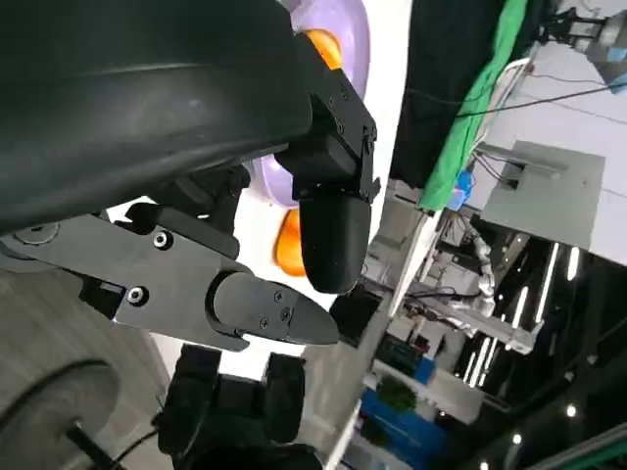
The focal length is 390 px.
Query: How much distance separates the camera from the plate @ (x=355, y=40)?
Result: 38.9 cm
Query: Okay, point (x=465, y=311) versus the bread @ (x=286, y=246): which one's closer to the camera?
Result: the bread @ (x=286, y=246)
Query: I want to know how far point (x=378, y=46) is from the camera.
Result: 49.7 cm
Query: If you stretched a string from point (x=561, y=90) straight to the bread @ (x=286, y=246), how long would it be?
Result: 217.0 cm
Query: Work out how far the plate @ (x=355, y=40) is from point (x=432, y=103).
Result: 59.0 cm
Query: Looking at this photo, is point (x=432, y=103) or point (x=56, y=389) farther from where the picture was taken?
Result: point (x=56, y=389)
